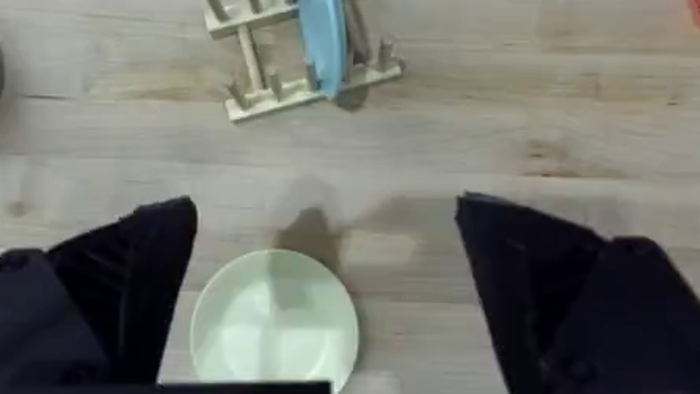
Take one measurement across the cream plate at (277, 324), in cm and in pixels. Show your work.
Real size ≈ 11.4 cm
Edge pixels: (193, 309), (358, 329)
Size in the image = √((358 - 193)² + (329 - 309)²) = 166 px
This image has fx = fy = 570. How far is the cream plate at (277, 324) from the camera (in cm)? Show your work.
Distance from the camera = focal length · real size / size in the image = 570 · 11.4 / 166 = 39.1 cm
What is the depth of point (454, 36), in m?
0.42
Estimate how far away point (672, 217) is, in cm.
39.8
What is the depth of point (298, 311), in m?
0.39
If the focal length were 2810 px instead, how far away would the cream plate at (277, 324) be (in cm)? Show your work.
Distance from the camera = focal length · real size / size in the image = 2810 · 11.4 / 166 = 193.0 cm
